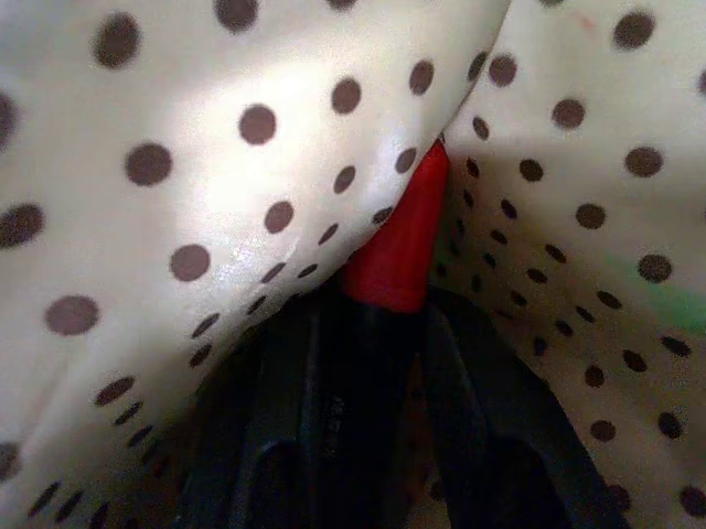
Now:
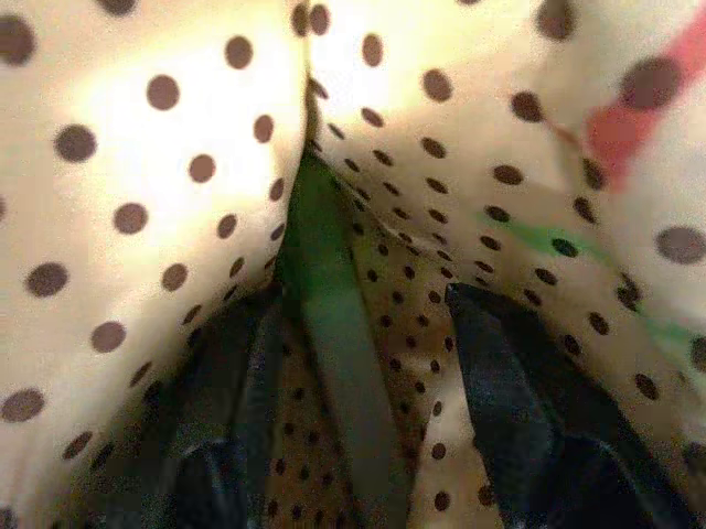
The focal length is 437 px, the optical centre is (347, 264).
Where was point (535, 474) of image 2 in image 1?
on the gripper
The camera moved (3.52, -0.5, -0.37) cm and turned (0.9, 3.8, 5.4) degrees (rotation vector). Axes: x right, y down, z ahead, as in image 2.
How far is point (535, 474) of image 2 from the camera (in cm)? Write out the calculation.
In image 1: it moves with the camera, so can't triangulate
Depth ~ 6.5 cm
